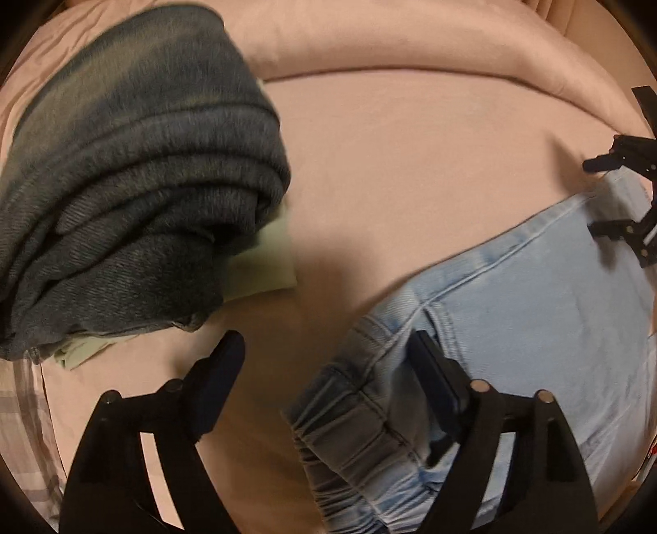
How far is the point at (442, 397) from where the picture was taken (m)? 0.070 meters
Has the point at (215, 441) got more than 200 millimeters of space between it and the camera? no
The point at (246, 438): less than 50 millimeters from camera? no
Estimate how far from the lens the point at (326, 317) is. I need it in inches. 4.6 inches
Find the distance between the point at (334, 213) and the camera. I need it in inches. 5.0 inches
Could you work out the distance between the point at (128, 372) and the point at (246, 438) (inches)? 3.3 inches
